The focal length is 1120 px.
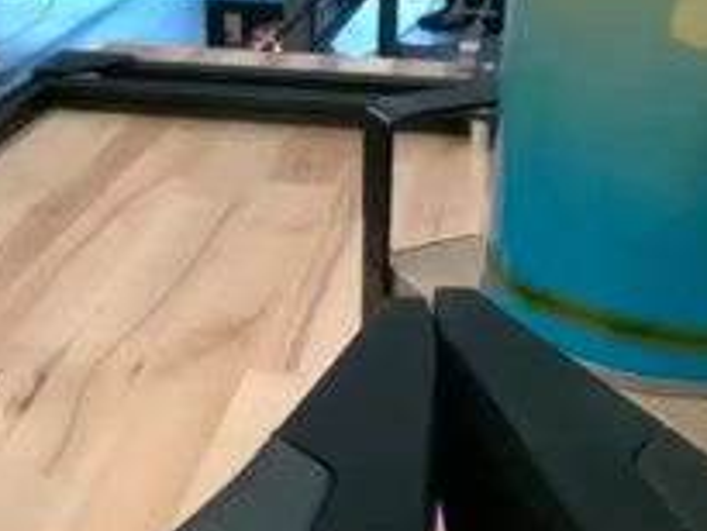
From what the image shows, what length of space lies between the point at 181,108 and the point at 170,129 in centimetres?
3.8

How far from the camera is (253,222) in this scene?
2.055 ft

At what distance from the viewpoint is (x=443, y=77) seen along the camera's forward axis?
85.0 centimetres

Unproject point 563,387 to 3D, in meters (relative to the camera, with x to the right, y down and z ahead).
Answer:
(0.015, 0.009, 0.084)

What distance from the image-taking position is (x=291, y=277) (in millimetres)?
564

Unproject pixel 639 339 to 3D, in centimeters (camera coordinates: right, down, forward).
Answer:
(4.7, 1.2, 18.9)

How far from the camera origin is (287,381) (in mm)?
475

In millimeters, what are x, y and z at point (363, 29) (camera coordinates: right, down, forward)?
(28, -707, 3287)

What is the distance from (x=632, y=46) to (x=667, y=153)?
18 millimetres

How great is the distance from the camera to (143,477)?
41.4 cm

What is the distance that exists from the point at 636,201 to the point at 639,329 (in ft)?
0.07

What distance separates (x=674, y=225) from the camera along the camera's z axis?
179 mm

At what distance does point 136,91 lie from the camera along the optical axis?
80.4cm

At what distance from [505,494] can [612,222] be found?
110 millimetres

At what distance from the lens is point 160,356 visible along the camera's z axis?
0.49 meters

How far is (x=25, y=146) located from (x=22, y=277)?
0.637 feet

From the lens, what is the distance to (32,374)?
1.559 ft
